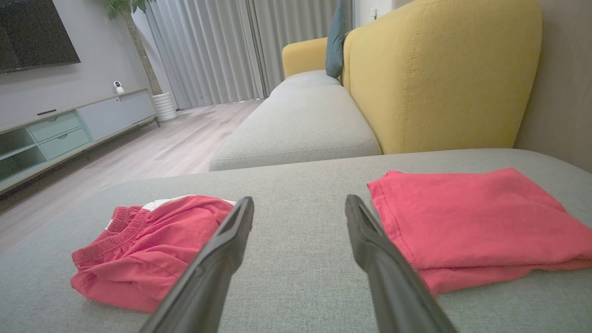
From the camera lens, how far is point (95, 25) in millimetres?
2473

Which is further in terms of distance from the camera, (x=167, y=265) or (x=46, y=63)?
(x=46, y=63)

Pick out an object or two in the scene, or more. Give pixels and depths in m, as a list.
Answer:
- TV cabinet [70,129]: 1.894 m

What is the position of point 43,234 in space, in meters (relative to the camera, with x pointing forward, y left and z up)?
(0.434, 0.512, -0.099)

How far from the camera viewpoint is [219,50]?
11.382 ft

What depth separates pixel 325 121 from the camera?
79.9 cm

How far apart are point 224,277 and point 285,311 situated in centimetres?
17.8

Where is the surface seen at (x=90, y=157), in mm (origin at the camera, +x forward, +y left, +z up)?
(2250, 2095, 283)

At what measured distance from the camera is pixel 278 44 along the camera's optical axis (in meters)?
3.38

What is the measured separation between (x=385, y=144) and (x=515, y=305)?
0.54 m

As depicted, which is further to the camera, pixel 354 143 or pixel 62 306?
pixel 354 143

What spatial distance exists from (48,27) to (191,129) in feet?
5.05

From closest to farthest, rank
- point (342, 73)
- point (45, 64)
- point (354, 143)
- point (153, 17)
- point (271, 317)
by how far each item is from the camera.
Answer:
point (271, 317), point (354, 143), point (342, 73), point (45, 64), point (153, 17)

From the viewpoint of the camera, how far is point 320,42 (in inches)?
99.54

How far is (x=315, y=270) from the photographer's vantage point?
254 mm

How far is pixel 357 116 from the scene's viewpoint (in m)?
0.85

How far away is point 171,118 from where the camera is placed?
327.1 cm

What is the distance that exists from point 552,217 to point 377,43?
696mm
